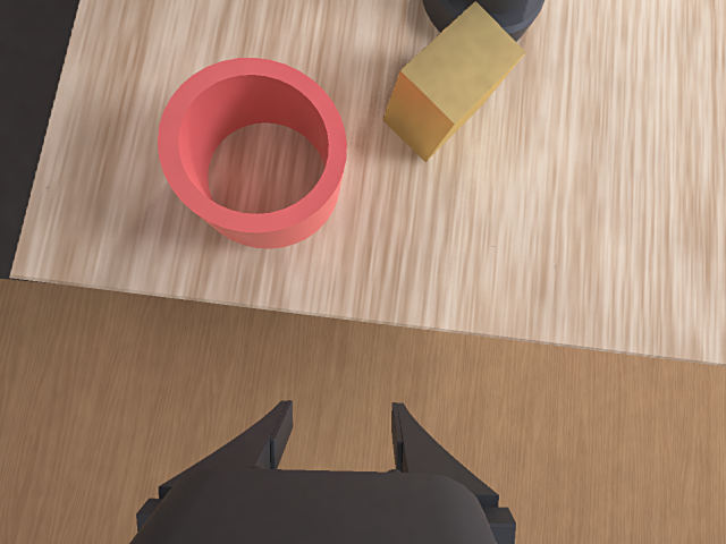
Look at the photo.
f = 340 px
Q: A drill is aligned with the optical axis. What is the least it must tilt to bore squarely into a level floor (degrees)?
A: 10
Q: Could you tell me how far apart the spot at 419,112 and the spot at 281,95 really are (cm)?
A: 8.2
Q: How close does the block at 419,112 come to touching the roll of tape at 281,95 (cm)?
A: 4.2
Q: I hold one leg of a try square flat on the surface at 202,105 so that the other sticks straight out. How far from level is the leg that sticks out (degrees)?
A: 0
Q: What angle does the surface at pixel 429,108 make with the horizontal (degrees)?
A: 89
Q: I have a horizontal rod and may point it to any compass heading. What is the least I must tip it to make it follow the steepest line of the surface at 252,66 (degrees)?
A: 0
